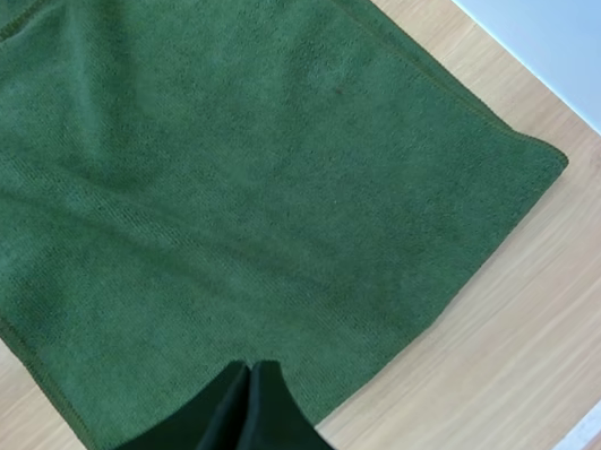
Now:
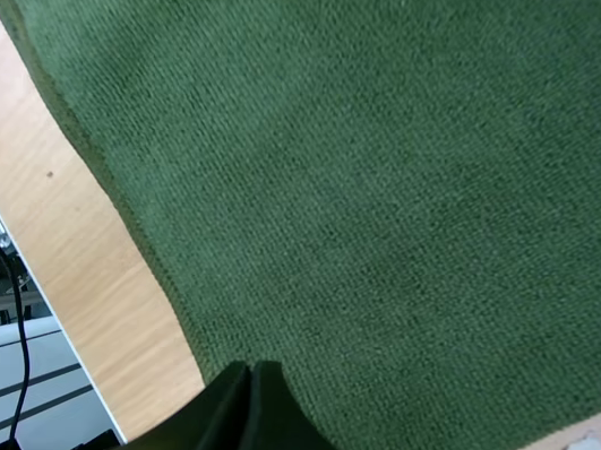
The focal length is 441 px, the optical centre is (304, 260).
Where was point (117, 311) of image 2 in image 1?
[12, 425]
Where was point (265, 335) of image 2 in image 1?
[111, 422]
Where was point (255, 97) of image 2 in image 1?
[100, 291]
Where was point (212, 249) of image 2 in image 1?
[77, 376]
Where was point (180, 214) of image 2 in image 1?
[57, 358]
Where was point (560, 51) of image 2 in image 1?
[241, 266]
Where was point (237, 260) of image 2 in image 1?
[93, 381]
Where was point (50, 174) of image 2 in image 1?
out of view
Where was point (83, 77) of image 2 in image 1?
out of view
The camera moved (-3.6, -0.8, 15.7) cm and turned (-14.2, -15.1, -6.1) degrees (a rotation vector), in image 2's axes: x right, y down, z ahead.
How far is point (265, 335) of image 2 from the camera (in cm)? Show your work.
In image 1: (111, 422)
Lens distortion: small
Without the rotation = (111, 422) rotated by (14.2, 15.1, 6.1) degrees = (236, 286)
Disparity in y = 286 − 335 = -49 px
Pixels from centre = 286 − 260 = 26 px
Depth = (focal length × move down − pixels from centre × move ahead) / disparity = (441 × (-0.8) − 26 × 15.7) / (-49) = (-352.8 − 408.2) / (-49) = -761 / (-49) = 15.5 cm
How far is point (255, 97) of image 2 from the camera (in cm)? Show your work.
In image 1: (100, 291)
Lens distortion: small
Without the rotation = (100, 291) rotated by (14.2, 15.1, 6.1) degrees = (230, 168)
Disparity in y = 168 − 97 = 71 px
Pixels from centre = 168 − 260 = -92 px
Depth = (focal length × move down − pixels from centre × move ahead) / disparity = (441 × (-0.8) − (-92) × 15.7) / 71 = (-352.8 − (-1444.4)) / 71 = 1091.6 / 71 = 15.4 cm
